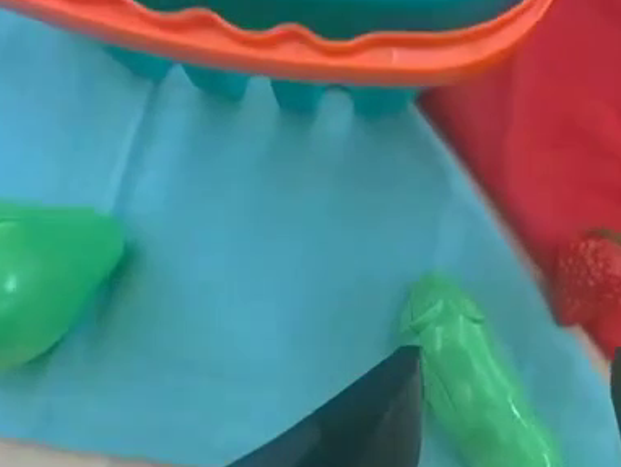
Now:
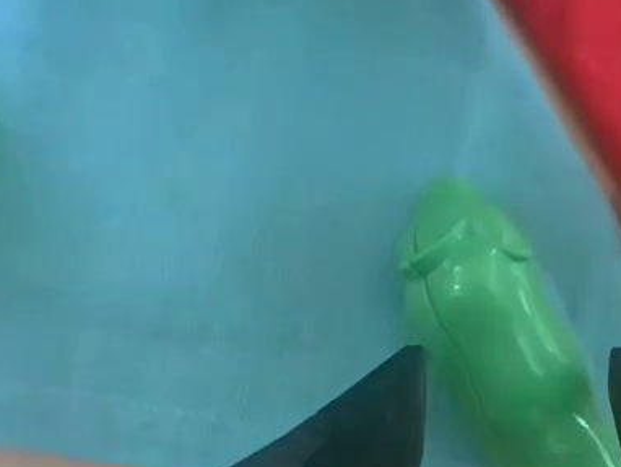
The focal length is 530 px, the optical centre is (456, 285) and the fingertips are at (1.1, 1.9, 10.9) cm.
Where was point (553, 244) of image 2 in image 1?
[502, 313]
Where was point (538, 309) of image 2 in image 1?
[491, 353]
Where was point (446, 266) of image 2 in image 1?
[431, 327]
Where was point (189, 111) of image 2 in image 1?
[267, 234]
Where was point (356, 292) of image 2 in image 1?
[374, 349]
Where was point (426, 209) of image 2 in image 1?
[417, 292]
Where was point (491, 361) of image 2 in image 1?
[464, 391]
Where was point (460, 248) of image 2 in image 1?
[440, 315]
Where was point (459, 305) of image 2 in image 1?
[441, 352]
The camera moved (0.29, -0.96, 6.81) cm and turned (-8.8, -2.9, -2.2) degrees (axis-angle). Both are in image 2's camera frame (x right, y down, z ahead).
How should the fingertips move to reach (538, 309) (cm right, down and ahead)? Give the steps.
Match in image 1: (491, 353)
Lens distortion: small
With the camera's turn undone = (491, 353) rotated by (8.8, 2.9, 2.2) degrees = (517, 273)
Parallax in y = 273 - 309 = -36 px
Pixels from centre = 273 - 285 = -12 px
Depth = (focal length * move down - pixels from centre * move ahead) / parallax = (530 * (-0.96) - (-12) * 6.81) / (-36) = (-508.8 - (-81.72)) / (-36) = -427.08 / (-36) = 11.9 cm
Right of the camera = (x - centre x) * depth / focal length = (538 - 456) * 11.9 / 530 = 1.8 cm
Down from the camera = (y - centre y) * depth / focal length = (309 - 285) * 11.9 / 530 = 0.5 cm
From the fingertips = (right, down, depth) - fingertips = (1.8, 0.5, 11.9) - (1.1, 1.9, 10.9) = (0.7, -1.4, 1.0) cm
Between the fingers? maybe
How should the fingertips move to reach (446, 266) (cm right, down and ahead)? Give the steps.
Match in image 1: (431, 327)
Lens distortion: small
With the camera's turn undone = (431, 327) rotated by (8.8, 2.9, 2.2) degrees = (458, 245)
Parallax in y = 245 - 266 = -21 px
Pixels from centre = 245 - 285 = -40 px
Depth = (focal length * move down - pixels from centre * move ahead) / parallax = (530 * (-0.96) - (-40) * 6.81) / (-21) = (-508.8 - (-272.4)) / (-21) = -236.4 / (-21) = 11.3 cm
Right of the camera = (x - centre x) * depth / focal length = (446 - 456) * 11.3 / 530 = -0.2 cm
Down from the camera = (y - centre y) * depth / focal length = (266 - 285) * 11.3 / 530 = -0.4 cm
From the fingertips = (right, down, depth) - fingertips = (-0.2, -0.4, 11.3) - (1.1, 1.9, 10.9) = (-1.3, -2.3, 0.4) cm
Between the fingers? no
